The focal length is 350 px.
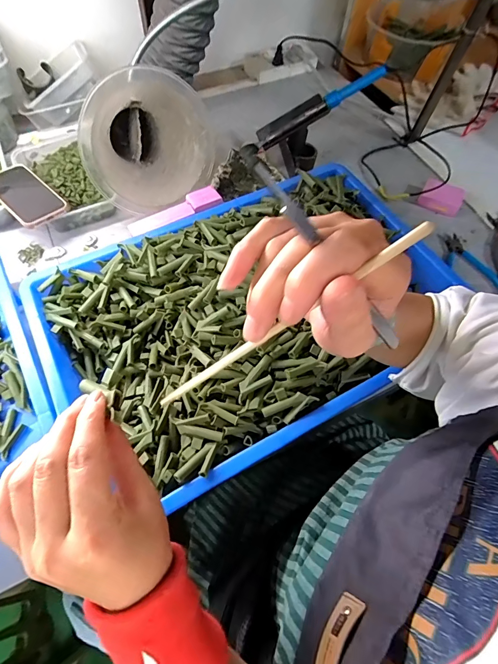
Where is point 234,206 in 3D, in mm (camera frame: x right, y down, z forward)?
(-23, -206, 572)

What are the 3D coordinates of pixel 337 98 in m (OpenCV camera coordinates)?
(0.159, -0.424, 0.631)

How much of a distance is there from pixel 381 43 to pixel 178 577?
1094mm

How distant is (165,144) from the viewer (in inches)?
25.96

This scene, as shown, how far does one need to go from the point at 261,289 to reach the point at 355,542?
0.220m

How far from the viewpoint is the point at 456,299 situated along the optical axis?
33.7cm

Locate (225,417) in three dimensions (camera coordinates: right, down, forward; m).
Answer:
(-0.027, 0.098, 0.399)

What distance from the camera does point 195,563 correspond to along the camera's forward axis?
51.5 centimetres

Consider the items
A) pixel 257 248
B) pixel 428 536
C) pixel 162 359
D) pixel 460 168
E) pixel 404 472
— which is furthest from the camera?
pixel 460 168

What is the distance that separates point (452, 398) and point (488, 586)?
0.172 m

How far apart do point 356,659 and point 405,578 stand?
2.13 inches

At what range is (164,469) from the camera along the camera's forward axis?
15.13 inches

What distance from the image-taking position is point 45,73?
76.6 centimetres

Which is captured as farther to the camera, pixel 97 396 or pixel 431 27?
pixel 431 27

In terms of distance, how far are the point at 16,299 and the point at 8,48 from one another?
60.9 cm

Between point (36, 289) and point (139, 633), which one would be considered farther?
point (36, 289)

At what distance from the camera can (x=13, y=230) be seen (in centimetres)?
63.8

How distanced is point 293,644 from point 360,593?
0.074m

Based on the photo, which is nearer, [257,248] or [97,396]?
[257,248]

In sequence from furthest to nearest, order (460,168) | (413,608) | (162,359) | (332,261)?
(460,168)
(162,359)
(413,608)
(332,261)

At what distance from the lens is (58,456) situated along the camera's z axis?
19.8 centimetres

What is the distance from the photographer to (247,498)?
57.5 centimetres

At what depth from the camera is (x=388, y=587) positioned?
22.6cm
